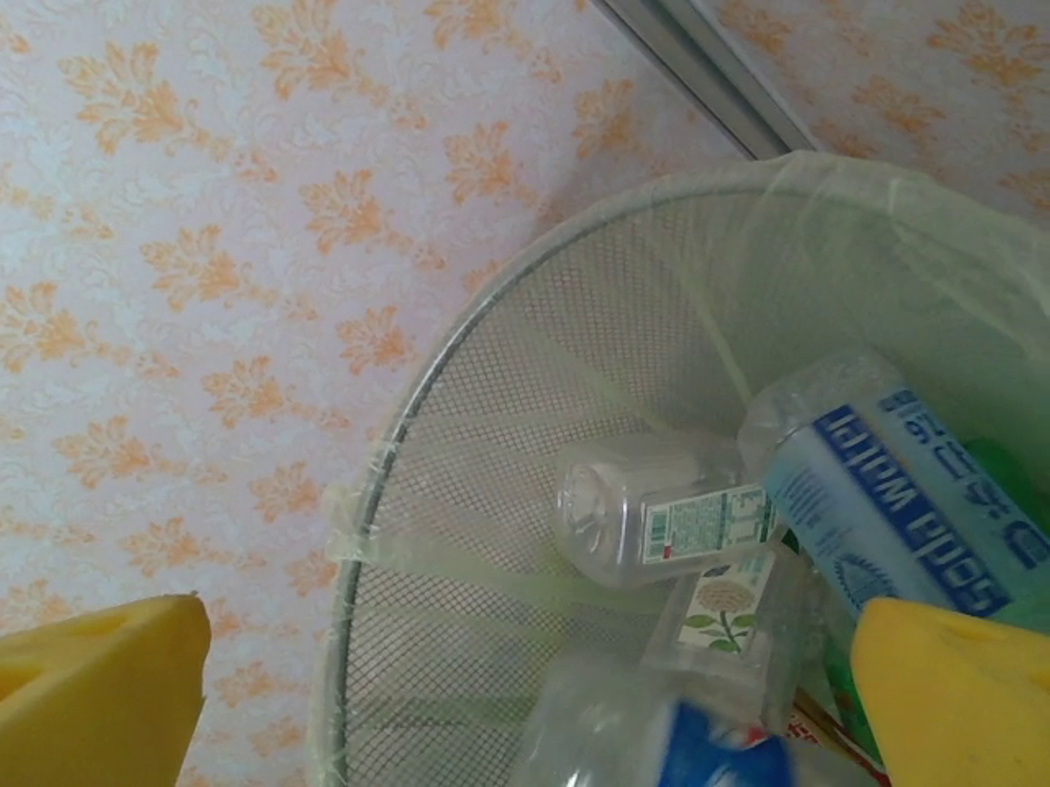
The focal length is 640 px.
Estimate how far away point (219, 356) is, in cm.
41.6
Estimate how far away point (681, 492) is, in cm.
28.7
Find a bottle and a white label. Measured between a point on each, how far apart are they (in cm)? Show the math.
Bottle: at (650, 504), depth ≈ 27.9 cm
White label: at (709, 523), depth ≈ 27.9 cm
Difference across the image ≈ 2.7 cm
Depth difference = 27.9 - 27.9 = 0.0 cm
Straight-line distance = √(difference across the image² + depth difference²) = √(2.7² + 0.0²) = 2.7 cm
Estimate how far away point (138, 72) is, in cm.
32.1
